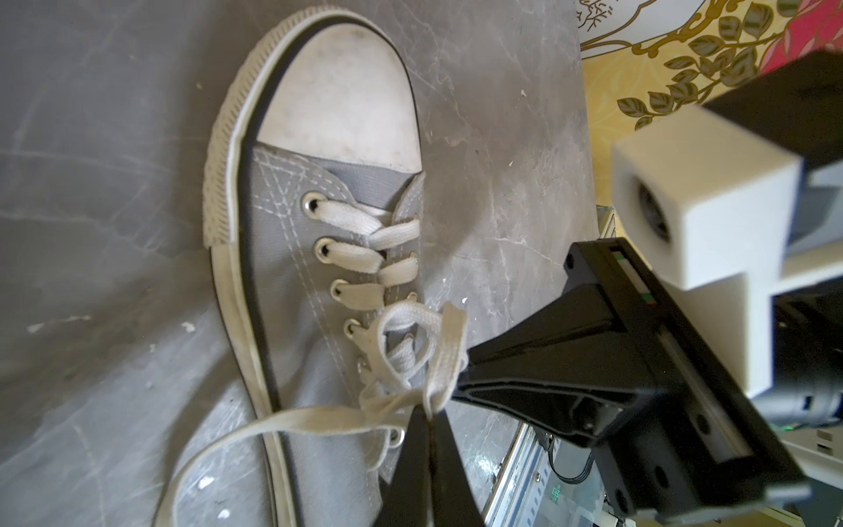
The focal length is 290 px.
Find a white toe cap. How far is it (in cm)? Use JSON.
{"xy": [339, 100], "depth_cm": 10.2}
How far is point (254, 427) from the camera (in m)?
0.114
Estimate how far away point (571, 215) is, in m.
0.403
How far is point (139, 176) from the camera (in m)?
0.097
